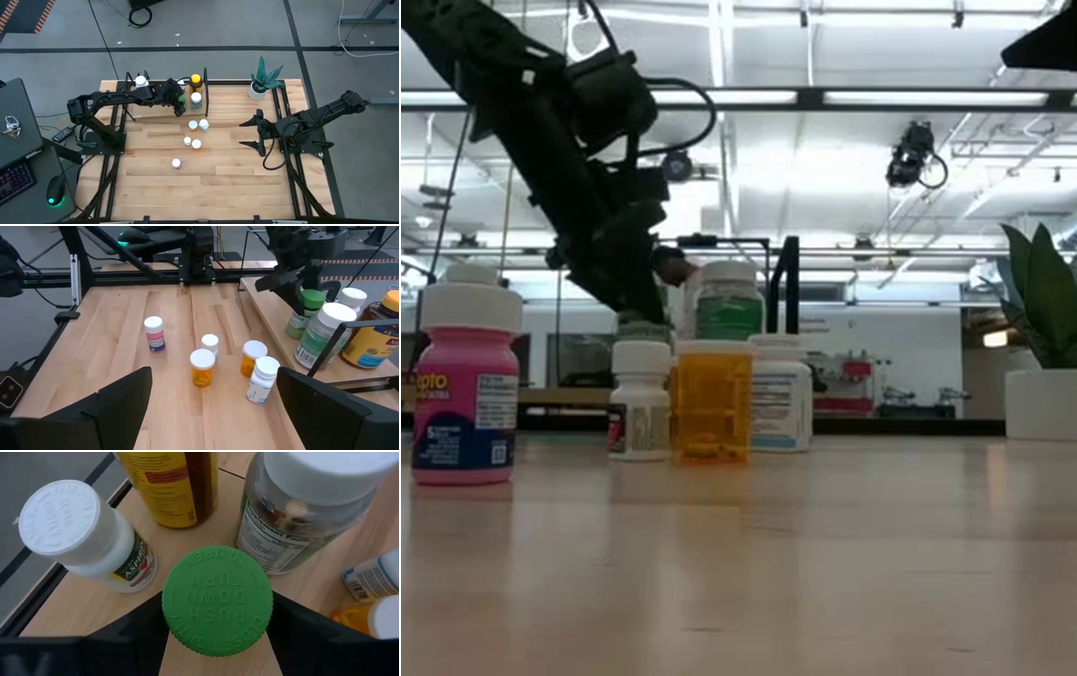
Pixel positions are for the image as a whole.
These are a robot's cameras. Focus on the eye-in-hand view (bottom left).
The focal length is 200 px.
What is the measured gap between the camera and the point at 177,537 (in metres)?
0.195

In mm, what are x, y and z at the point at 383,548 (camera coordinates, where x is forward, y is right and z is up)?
(220, 201, 19)

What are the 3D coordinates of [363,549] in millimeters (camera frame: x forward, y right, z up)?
(221, 180, 18)

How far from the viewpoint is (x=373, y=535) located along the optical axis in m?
0.225

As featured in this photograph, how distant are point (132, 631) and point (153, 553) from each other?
123 mm

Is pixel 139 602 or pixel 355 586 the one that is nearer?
pixel 139 602

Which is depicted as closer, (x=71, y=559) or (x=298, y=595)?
(x=71, y=559)

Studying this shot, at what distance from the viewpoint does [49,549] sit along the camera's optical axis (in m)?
0.095

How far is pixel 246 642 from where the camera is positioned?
0.247 ft

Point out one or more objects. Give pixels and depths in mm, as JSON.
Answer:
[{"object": "small white bottle", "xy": [87, 536], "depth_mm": 97}]

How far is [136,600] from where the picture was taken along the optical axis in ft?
0.592

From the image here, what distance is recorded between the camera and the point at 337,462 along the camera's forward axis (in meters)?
0.069

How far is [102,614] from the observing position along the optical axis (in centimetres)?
17.9

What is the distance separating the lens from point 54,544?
0.313 feet

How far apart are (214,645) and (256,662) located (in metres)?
0.102

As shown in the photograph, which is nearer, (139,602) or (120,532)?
(120,532)

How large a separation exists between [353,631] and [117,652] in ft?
0.231

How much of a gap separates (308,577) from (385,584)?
6.3 centimetres
